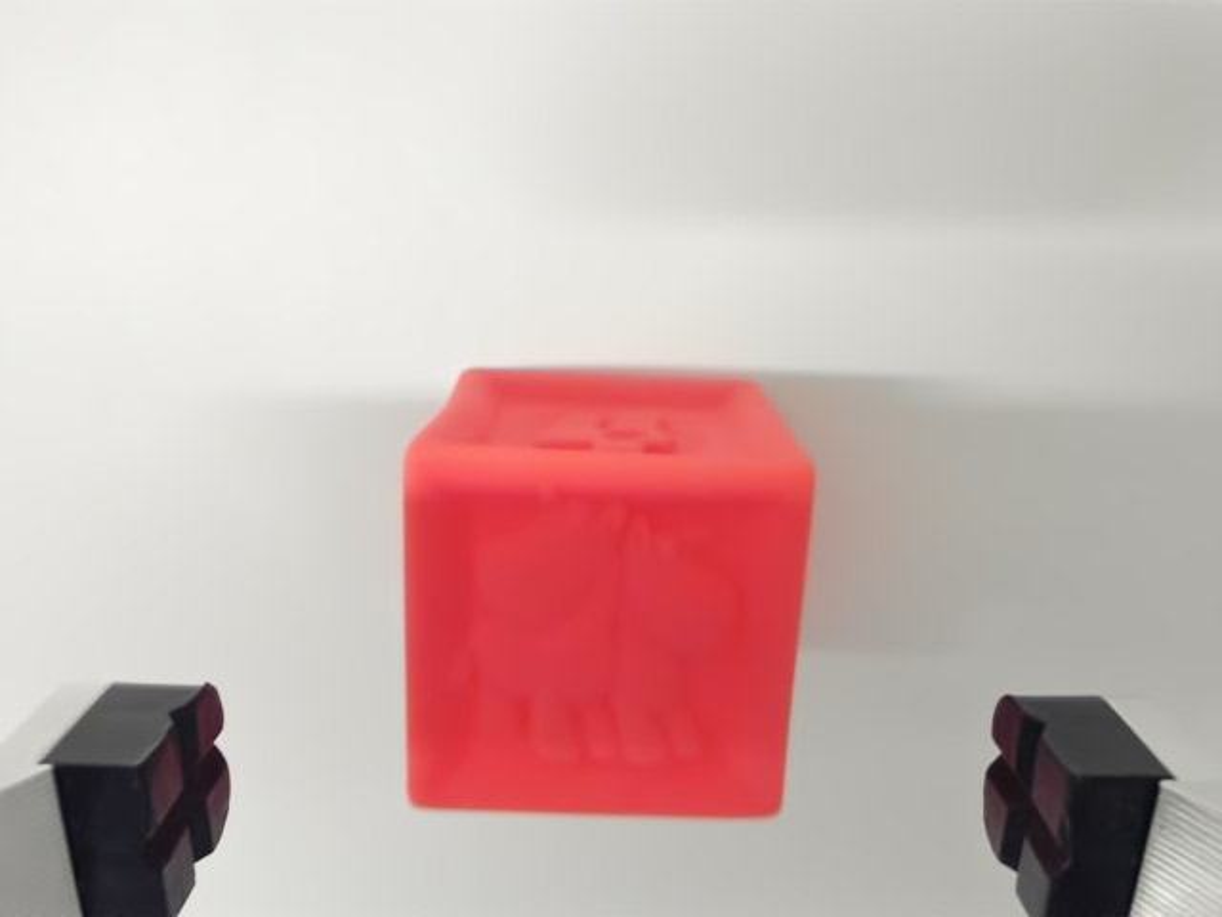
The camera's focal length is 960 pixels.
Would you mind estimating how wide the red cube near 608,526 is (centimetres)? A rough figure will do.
5

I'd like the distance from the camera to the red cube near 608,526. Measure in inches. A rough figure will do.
5

